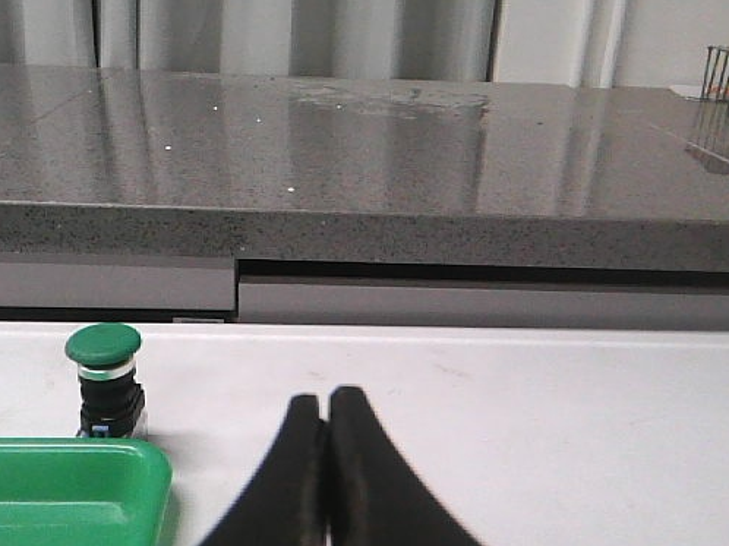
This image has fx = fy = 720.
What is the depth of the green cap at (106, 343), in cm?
37.0
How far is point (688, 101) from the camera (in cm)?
100.9
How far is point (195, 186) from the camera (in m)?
0.568
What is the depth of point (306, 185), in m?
0.584
